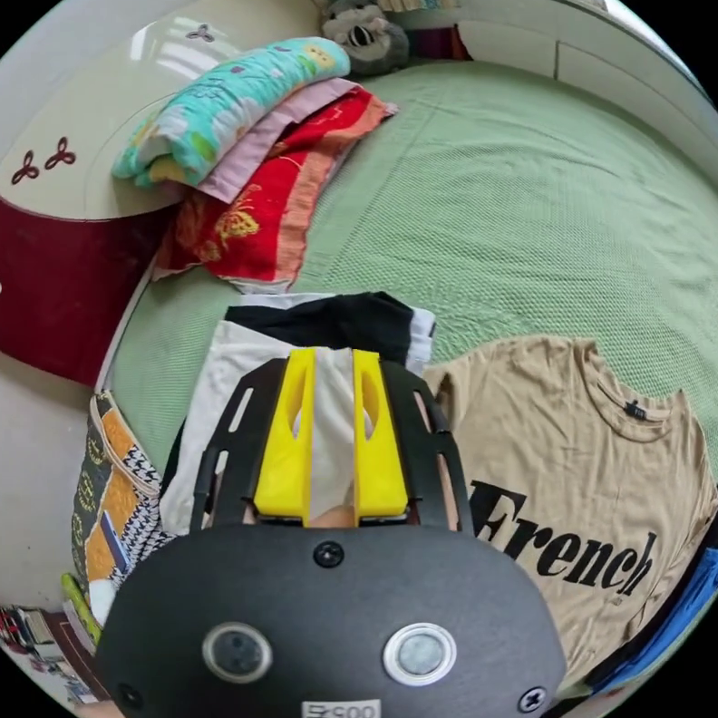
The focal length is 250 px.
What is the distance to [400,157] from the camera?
490 millimetres

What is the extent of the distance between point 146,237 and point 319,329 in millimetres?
687

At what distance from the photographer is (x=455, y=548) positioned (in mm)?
46

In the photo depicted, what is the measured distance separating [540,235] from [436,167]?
26.9 cm

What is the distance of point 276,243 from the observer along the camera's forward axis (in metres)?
0.462

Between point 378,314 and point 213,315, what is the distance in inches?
16.16

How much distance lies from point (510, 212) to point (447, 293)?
22.1cm

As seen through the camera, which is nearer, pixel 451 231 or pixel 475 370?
pixel 475 370

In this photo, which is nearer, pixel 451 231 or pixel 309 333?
pixel 309 333

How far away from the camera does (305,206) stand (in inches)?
18.61

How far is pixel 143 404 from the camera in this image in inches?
20.02

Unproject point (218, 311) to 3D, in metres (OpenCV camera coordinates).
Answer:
(-0.304, -0.105, 0.498)

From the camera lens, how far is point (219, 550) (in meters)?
0.041

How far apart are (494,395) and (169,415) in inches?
25.16

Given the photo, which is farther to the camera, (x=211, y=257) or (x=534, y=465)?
(x=211, y=257)

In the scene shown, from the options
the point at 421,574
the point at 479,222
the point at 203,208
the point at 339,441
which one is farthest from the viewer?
the point at 203,208

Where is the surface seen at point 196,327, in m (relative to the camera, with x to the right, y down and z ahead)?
(-0.371, -0.073, 0.507)

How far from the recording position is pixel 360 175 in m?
0.506

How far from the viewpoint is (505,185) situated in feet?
1.292

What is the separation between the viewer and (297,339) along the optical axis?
12.31 inches

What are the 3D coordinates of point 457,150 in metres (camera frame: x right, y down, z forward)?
(0.236, -0.475, 0.450)

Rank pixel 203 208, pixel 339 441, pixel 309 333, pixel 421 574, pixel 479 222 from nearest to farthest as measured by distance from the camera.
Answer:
pixel 421 574 < pixel 339 441 < pixel 309 333 < pixel 479 222 < pixel 203 208

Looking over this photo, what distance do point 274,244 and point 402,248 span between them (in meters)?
0.251
